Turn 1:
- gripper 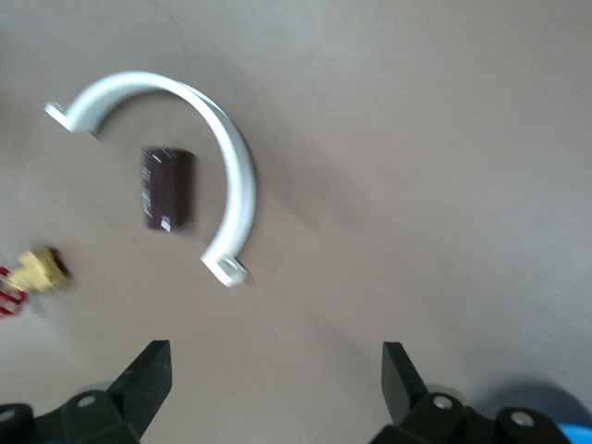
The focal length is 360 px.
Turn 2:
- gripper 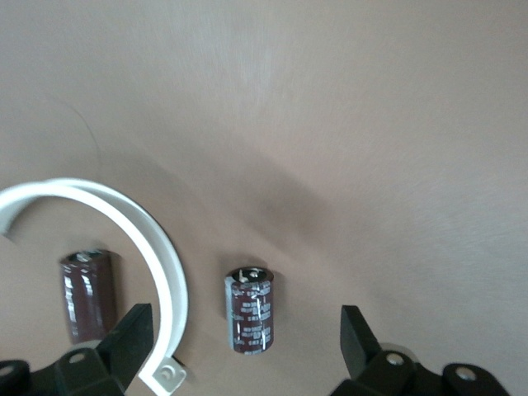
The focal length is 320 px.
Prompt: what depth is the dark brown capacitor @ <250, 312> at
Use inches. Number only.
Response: 7.5

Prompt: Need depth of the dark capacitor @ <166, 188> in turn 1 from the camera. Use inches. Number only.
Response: 10.4

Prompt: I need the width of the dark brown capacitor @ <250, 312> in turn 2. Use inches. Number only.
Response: 1.1

